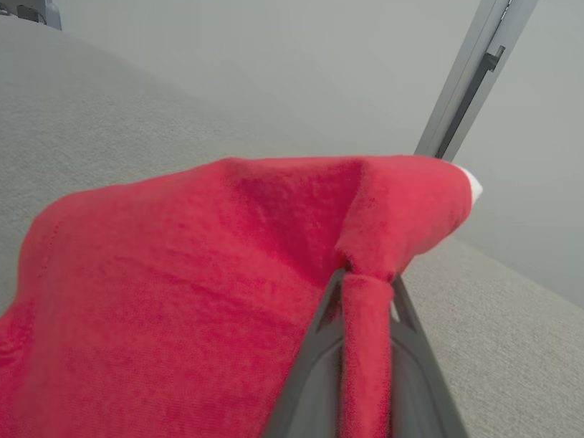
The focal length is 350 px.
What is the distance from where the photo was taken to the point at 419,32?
0.54 metres

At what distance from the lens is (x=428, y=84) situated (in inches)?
21.90

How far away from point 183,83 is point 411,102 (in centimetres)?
52.2

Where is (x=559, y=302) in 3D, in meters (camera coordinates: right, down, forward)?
(0.224, 0.070, 0.259)

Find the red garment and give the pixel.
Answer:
[184, 294]

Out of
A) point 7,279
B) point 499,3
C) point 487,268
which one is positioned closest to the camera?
point 7,279

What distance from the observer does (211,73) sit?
2.626ft

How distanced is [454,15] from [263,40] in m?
0.35

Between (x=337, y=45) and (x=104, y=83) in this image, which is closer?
(x=104, y=83)

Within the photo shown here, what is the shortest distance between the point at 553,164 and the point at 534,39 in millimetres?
181

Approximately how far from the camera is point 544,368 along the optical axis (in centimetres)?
18.9

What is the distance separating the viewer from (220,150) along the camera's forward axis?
1.070ft

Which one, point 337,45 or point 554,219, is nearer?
point 554,219

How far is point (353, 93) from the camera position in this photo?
0.63m

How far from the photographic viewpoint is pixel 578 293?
0.52 metres

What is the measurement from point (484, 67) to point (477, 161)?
0.468 ft

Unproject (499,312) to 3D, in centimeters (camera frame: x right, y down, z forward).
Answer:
(14.6, 6.6, 22.7)

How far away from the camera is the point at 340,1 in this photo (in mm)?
588
